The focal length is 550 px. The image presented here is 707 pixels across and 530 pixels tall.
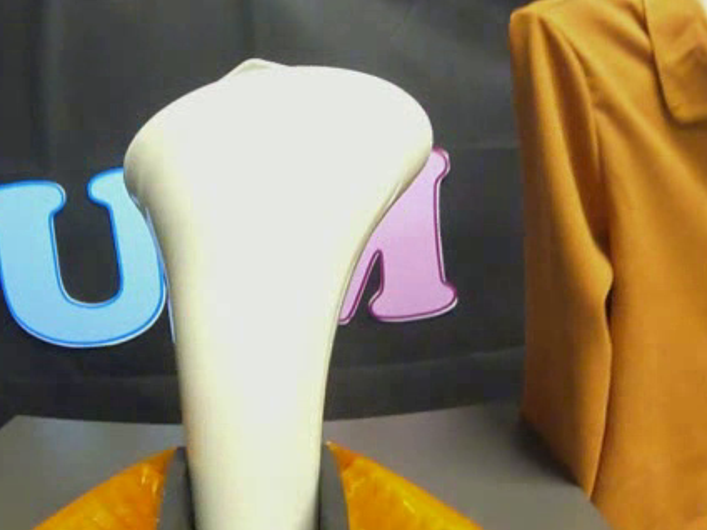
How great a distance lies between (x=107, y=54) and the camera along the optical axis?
759 millimetres

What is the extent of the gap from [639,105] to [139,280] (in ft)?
2.498

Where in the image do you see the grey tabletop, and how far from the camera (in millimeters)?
[462, 455], 443 millimeters

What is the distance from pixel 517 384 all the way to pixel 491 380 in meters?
0.058

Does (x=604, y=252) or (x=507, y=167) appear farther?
(x=507, y=167)

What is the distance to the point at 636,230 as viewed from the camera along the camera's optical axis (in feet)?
1.123

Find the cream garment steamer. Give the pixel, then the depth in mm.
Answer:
(262, 345), 119 mm

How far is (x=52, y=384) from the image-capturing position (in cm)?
83.8

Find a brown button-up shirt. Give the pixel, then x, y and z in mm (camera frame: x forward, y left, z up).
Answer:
(704, 264), at (344, -262, -6)

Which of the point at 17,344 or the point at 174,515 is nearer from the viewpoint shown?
the point at 174,515

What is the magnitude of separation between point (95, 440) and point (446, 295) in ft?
2.034

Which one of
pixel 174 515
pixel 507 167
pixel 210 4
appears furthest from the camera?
pixel 507 167

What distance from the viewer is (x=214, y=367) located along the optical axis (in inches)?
4.66

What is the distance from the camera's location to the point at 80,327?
0.831 meters

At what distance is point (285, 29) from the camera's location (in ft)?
2.669

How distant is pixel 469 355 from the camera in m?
0.946

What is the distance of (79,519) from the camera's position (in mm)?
92

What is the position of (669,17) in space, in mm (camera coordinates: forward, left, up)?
(328, -256, 204)

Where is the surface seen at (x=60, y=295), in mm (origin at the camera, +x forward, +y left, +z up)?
(815, 481, -68)

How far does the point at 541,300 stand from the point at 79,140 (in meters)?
0.737
